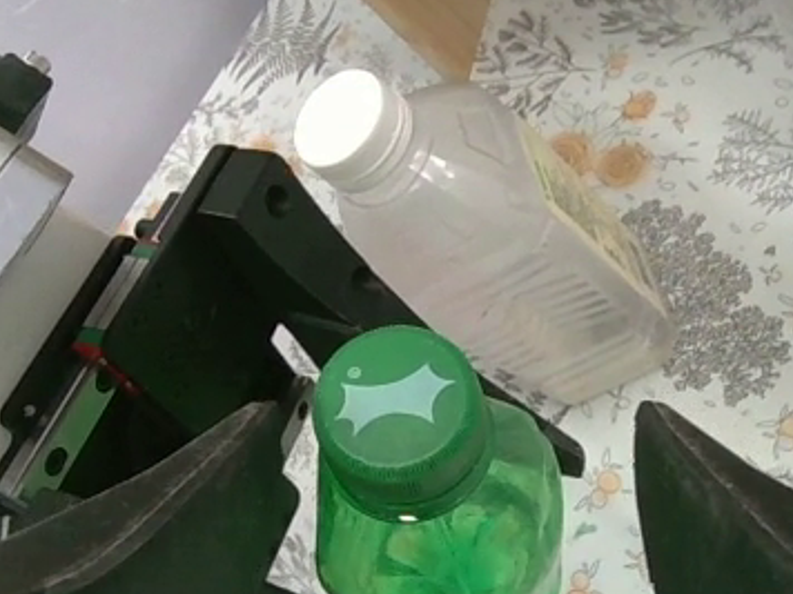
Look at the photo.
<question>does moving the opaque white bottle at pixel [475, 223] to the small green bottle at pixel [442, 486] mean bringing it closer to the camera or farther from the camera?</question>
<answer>Closer</answer>
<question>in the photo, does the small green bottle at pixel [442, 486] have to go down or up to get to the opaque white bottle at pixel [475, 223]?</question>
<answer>Up</answer>
